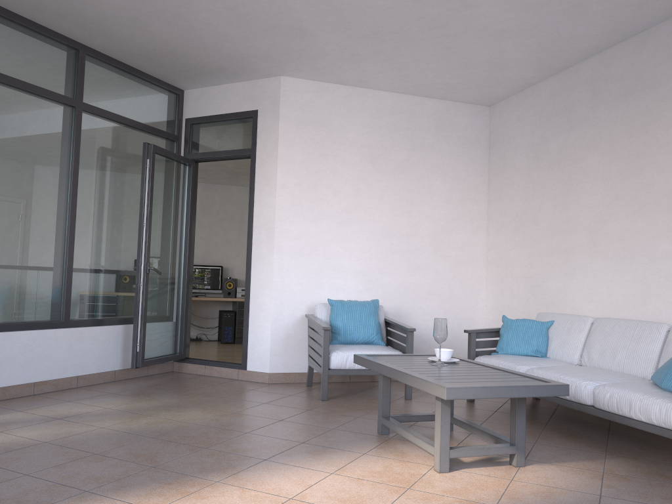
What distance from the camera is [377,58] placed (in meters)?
5.02

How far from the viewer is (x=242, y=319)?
956 cm

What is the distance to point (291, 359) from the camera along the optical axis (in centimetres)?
545

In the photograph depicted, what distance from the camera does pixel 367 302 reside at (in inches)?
209

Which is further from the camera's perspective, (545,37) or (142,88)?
(142,88)

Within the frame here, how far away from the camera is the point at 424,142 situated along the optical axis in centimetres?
599

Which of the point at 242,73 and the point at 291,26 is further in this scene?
the point at 242,73

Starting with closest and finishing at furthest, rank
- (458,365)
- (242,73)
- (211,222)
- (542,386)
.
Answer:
(542,386) < (458,365) < (242,73) < (211,222)

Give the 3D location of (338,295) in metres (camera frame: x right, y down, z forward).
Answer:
(0.02, 0.42, 5.63)

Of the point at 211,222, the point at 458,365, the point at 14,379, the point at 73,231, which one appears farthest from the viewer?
the point at 211,222

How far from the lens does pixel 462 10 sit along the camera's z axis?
411cm

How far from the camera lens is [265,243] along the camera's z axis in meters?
5.49

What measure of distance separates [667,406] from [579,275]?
1924mm

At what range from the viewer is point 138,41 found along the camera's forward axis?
4.84 m

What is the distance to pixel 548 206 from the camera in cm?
526

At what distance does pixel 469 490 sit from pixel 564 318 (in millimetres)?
2380

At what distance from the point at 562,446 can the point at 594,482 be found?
0.65 m

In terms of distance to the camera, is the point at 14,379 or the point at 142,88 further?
the point at 142,88

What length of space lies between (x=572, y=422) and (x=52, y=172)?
14.6 feet

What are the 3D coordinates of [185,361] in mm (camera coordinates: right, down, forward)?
(-1508, 1100, 5825)

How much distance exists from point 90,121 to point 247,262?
1856mm

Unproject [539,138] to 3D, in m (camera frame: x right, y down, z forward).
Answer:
(1.90, -1.06, 5.43)

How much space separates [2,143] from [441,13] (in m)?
3.37
